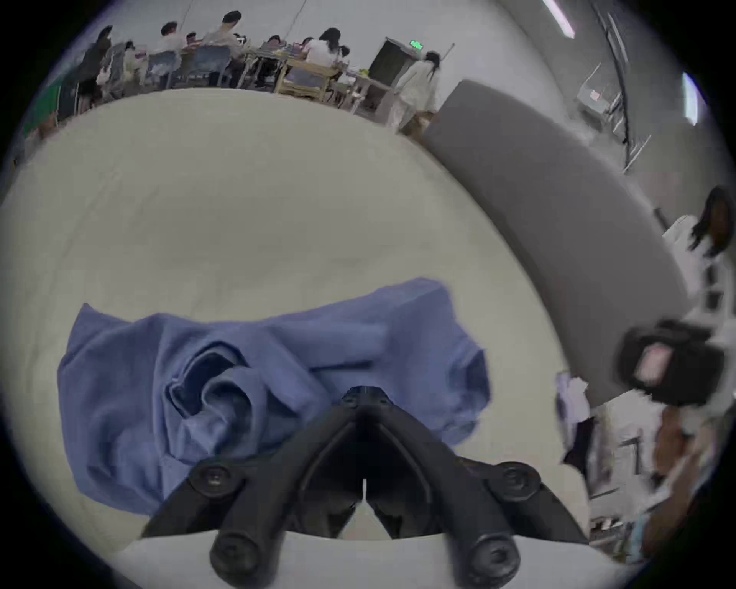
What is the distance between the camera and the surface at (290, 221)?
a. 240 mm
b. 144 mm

a

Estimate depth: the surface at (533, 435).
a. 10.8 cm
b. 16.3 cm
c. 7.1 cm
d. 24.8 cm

d

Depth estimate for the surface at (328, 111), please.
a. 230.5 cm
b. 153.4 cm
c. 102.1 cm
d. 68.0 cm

d

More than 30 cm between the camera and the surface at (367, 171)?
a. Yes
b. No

a

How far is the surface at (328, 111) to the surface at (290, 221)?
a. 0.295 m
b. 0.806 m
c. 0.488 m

b

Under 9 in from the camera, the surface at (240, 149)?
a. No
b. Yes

a

